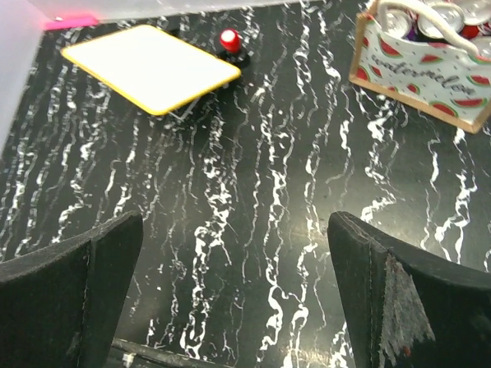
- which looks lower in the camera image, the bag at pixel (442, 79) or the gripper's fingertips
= the gripper's fingertips
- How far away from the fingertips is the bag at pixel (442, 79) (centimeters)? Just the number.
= 44.1
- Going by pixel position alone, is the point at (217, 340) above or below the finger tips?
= below
